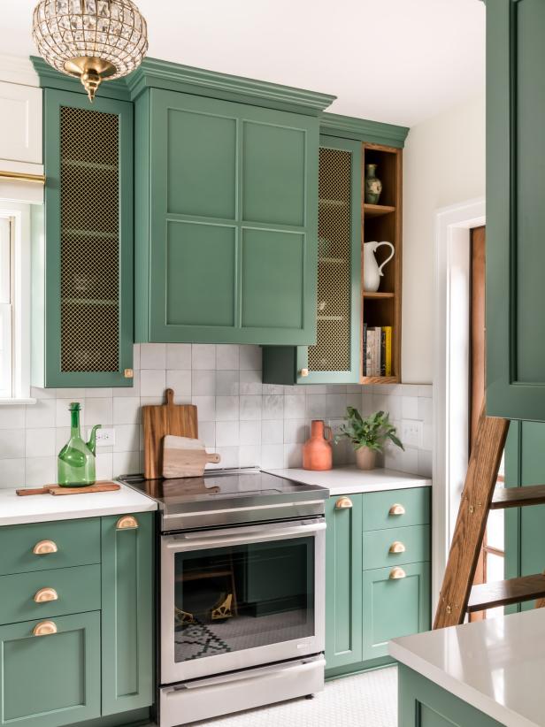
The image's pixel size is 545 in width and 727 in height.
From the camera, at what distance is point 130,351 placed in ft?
9.61

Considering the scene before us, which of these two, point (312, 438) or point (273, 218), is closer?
point (273, 218)

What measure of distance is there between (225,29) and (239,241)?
82 cm

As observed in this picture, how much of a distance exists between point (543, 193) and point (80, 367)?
6.73 ft

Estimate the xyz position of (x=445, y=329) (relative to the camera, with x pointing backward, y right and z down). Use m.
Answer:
(-3.28, 0.82, -0.16)

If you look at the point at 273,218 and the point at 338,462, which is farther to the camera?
the point at 338,462

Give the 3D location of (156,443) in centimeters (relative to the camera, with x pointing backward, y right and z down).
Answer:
(-319, -54, 37)

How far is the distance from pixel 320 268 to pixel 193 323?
2.59 ft

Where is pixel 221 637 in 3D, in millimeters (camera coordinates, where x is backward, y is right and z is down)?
(-2748, -202, 1087)

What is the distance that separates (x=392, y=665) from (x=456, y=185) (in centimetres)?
226

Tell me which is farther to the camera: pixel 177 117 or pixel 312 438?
pixel 312 438

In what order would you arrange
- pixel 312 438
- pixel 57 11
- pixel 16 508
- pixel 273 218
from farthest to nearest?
pixel 312 438
pixel 273 218
pixel 16 508
pixel 57 11

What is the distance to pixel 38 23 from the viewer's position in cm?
147

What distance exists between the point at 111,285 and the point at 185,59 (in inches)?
37.2

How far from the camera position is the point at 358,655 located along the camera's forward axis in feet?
10.2

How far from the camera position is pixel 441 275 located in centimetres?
329

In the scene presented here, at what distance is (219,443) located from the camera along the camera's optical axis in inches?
134

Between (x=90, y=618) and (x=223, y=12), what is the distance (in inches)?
86.5

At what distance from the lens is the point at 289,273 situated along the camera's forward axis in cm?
307

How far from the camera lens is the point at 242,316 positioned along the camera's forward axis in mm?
2959

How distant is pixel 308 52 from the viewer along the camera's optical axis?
2643mm

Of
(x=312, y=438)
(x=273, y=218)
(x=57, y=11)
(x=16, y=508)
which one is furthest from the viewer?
(x=312, y=438)

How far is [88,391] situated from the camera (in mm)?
3100
